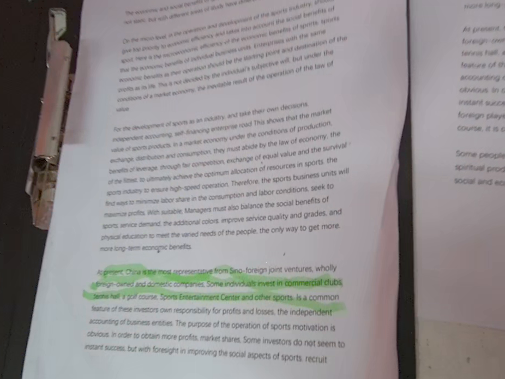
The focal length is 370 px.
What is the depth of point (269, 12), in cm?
22.4
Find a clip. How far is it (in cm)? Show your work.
Pixel: (57, 80)
Edges: (36, 226), (64, 10)
Span in the image = √((64 - 36)² + (226 - 10)²) = 218 px
Actual span ≈ 13.9 cm
Distance from the camera = focal length × actual span / span in the image = 370 × 13.9 / 218 = 23.6 cm
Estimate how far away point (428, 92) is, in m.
0.19
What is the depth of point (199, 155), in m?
0.22
